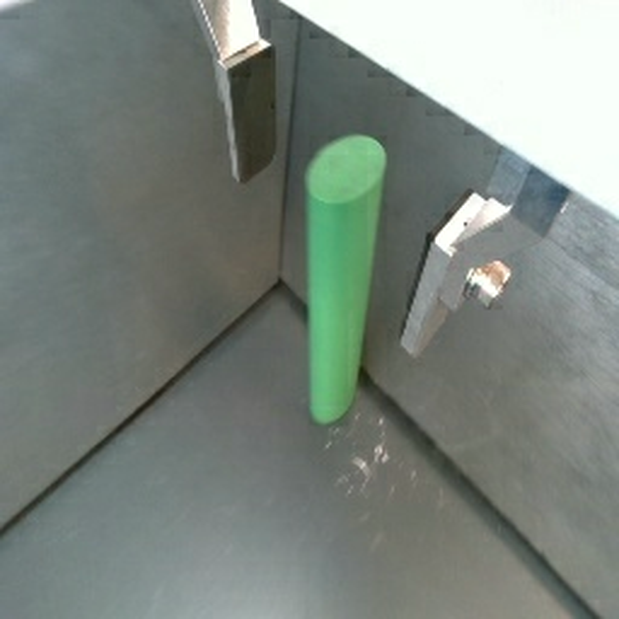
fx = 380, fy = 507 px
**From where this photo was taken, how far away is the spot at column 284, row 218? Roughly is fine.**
0.33 m.

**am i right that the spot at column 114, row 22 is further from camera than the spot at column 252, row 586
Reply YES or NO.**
YES.

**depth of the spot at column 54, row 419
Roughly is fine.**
0.25 m.

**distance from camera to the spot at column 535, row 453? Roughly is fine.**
0.22 m.

